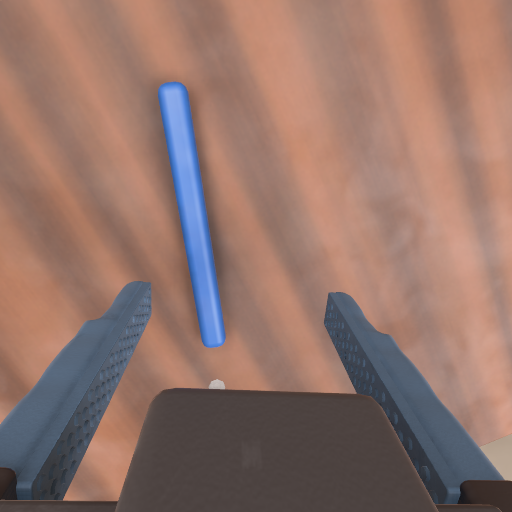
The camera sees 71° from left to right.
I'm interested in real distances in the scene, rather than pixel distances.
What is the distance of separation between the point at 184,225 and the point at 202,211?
0.012 metres

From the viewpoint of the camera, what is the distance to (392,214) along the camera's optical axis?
0.645ft

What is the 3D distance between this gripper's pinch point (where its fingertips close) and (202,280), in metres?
0.032

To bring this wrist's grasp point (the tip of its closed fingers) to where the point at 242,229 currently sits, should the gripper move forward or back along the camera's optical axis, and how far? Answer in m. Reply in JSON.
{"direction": "forward", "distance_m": 0.027}

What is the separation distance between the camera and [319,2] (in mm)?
164

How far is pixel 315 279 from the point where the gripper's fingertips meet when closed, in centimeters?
5.7

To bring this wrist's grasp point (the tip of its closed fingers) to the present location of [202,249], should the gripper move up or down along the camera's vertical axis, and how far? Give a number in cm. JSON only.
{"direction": "up", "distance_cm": 2.5}

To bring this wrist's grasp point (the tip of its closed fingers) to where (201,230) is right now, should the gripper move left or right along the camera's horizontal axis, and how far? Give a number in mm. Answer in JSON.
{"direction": "left", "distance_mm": 20}

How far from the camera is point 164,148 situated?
0.179m

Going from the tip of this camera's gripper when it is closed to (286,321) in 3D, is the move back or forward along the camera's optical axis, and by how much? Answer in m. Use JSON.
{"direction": "forward", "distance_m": 0.046}

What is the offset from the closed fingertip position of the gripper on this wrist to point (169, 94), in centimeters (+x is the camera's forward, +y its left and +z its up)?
(-0.6, 3.2, 9.5)

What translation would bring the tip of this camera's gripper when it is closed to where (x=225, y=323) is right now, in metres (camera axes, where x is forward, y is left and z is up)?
(0.044, 0.011, -0.018)

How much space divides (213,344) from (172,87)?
0.133 metres

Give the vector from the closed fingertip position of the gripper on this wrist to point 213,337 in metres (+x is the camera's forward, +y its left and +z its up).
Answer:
(0.033, 0.016, -0.024)

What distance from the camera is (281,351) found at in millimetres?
219

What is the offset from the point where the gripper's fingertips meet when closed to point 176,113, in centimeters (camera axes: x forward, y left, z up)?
(-0.3, 2.9, 8.7)

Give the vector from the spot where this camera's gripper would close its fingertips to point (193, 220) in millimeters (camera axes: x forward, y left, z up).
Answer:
(12, 24, 40)

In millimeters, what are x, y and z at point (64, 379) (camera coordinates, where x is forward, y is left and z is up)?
(94, 50, -32)

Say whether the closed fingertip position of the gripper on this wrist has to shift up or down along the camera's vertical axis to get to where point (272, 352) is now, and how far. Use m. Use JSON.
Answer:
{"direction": "down", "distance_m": 0.037}
